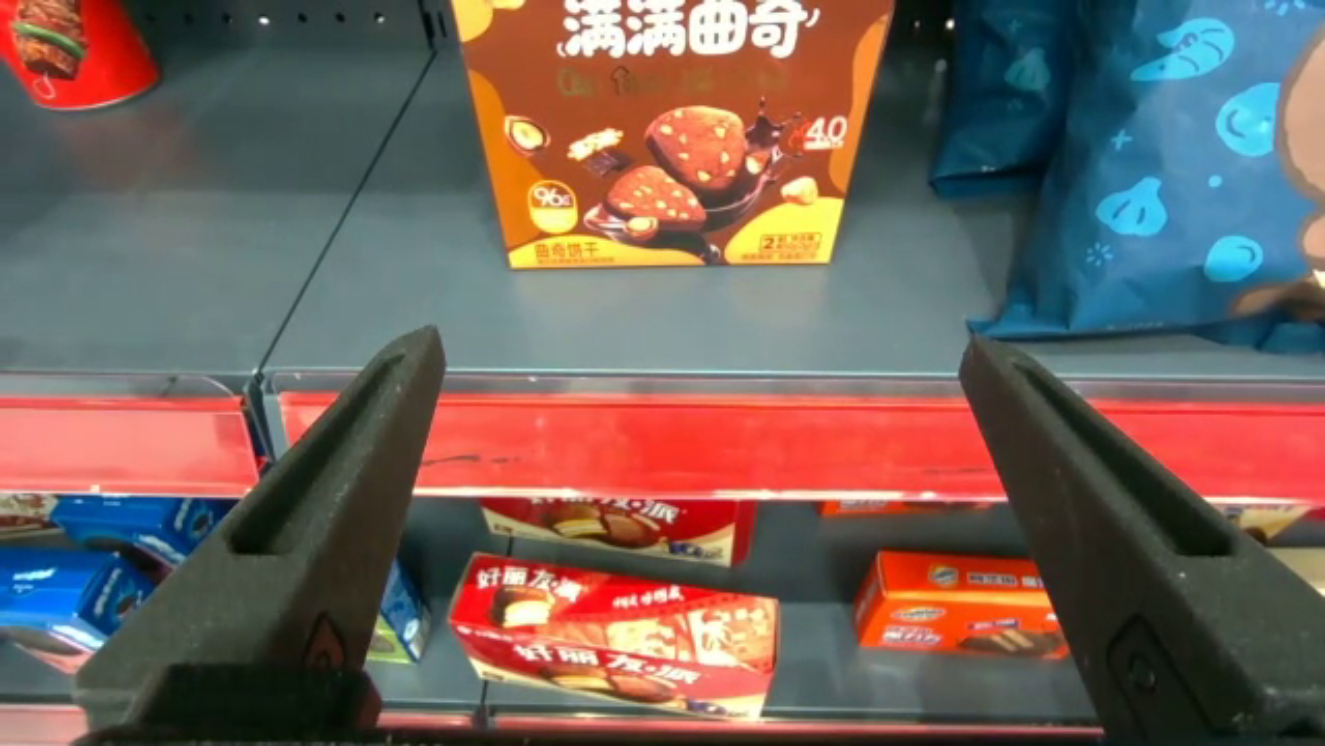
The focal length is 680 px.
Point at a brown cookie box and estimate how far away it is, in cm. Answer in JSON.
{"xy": [684, 125], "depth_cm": 22.4}
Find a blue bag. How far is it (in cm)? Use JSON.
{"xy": [1160, 168], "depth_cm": 20.4}
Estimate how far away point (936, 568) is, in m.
0.526
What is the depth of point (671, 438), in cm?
24.2
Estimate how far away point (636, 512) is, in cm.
58.3
